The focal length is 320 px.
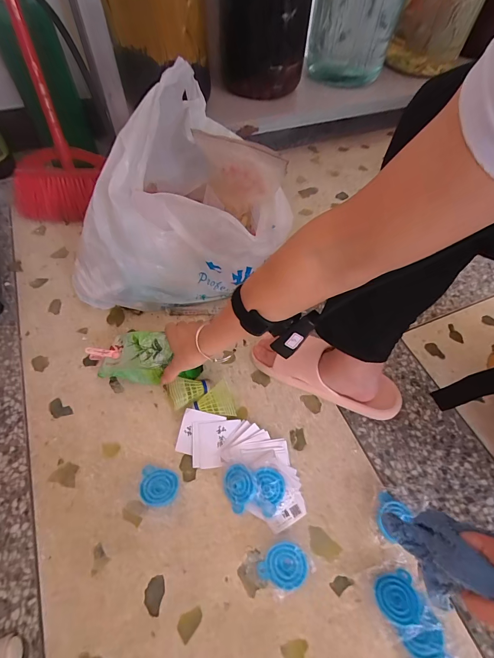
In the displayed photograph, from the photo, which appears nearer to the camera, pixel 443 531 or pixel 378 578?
pixel 443 531

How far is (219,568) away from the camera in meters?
0.45

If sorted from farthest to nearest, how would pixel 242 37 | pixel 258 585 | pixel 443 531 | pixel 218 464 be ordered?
1. pixel 242 37
2. pixel 218 464
3. pixel 258 585
4. pixel 443 531

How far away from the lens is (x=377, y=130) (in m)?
1.12

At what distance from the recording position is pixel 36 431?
1.749 feet

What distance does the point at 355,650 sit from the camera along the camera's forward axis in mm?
408

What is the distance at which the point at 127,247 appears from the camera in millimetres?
537

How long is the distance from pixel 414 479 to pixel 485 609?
0.27m

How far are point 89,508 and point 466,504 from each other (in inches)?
22.53

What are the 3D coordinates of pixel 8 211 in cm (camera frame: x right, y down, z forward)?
(-58.3, -28.9, 79.1)

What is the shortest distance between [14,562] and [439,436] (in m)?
0.67

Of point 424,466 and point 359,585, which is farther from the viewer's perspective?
point 424,466

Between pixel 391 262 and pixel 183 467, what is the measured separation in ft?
1.39

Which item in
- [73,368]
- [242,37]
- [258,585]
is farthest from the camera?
[242,37]

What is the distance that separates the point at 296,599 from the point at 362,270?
1.447 ft

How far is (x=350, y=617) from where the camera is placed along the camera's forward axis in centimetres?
42.4

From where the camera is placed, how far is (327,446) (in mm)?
537

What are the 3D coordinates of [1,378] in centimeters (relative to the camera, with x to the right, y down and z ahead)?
(-43.7, 8.8, 57.6)

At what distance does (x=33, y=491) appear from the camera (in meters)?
0.49

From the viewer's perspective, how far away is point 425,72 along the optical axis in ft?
3.48

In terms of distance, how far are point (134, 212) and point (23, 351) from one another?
34.1 centimetres

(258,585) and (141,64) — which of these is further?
(141,64)

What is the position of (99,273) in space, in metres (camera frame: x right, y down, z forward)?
(-0.270, -0.102, 0.592)
